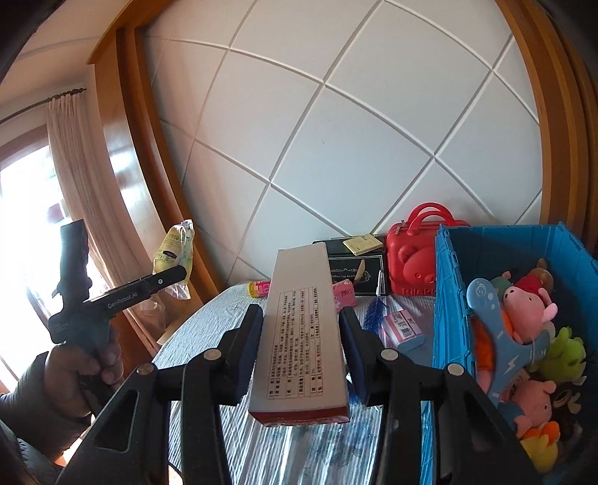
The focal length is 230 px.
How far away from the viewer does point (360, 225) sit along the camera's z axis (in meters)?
0.81

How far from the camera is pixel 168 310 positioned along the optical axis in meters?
1.47

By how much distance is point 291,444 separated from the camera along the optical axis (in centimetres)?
39.0

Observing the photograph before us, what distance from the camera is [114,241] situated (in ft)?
4.54

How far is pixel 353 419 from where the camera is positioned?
0.41m

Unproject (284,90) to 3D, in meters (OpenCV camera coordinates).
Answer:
(-0.049, -0.554, 0.639)

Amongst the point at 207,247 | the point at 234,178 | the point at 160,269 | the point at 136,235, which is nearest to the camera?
the point at 160,269

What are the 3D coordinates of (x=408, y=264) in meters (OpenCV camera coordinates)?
(0.329, 0.036, 0.634)

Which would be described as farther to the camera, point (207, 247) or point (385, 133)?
point (207, 247)

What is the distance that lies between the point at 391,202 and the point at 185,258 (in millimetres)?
678

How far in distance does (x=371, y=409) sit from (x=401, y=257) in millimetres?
435

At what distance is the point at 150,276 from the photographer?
0.678 feet

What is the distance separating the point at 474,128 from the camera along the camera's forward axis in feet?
1.59

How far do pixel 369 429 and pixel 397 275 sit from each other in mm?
466

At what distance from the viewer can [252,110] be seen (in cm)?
71.0

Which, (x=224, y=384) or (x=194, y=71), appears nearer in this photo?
(x=224, y=384)

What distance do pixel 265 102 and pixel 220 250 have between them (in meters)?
0.74

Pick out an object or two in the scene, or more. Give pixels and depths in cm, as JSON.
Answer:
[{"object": "blue brush", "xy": [374, 312], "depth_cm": 62.6}, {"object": "black gift box", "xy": [351, 269], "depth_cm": 75.3}, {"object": "red bear case", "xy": [415, 261], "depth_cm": 61.6}, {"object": "blue fan", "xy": [490, 310], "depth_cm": 23.5}, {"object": "pink labelled pack", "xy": [406, 328], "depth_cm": 54.5}, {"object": "blue crate", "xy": [449, 299], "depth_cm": 30.3}]
